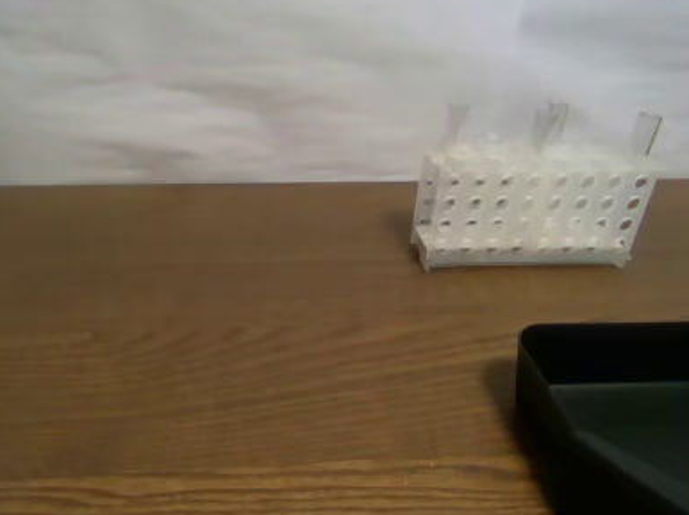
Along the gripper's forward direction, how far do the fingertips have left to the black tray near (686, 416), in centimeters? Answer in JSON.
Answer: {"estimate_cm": 19.7}
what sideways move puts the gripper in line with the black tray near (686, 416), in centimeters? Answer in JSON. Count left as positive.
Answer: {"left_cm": -24.1}
